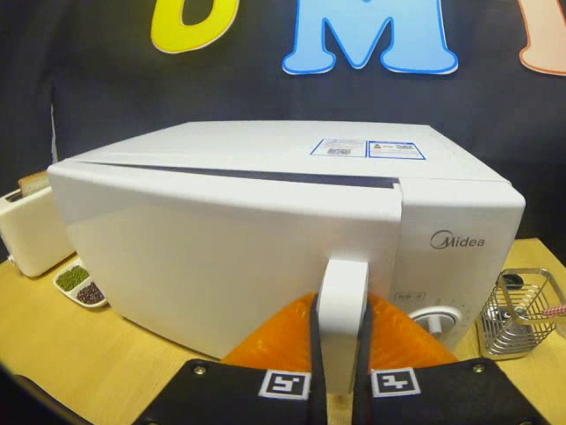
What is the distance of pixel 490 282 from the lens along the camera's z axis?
12.0 cm

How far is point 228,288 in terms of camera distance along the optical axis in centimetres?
16.0

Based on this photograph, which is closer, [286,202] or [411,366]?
[411,366]

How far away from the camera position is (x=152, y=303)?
0.705ft

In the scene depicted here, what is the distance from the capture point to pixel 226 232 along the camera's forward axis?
0.454ft

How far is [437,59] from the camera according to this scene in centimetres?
37.7

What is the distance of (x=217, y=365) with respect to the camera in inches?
3.14

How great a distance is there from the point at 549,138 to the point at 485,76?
0.17m

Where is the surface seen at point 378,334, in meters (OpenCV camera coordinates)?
(0.034, 0.055, 0.098)

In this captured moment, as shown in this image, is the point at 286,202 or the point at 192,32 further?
the point at 192,32

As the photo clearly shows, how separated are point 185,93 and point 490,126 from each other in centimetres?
63.4

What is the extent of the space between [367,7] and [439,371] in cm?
59.5

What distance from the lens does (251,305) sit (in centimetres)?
16.3

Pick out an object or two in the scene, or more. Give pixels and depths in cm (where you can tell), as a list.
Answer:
- toaster (26, 231)
- microwave (261, 241): 13.5 cm
- wire basket (516, 316)

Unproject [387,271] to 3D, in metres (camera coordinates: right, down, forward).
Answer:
(0.047, 0.033, 0.125)

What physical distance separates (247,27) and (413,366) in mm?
655

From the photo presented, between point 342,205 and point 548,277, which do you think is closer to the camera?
point 342,205

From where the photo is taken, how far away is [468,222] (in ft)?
0.35
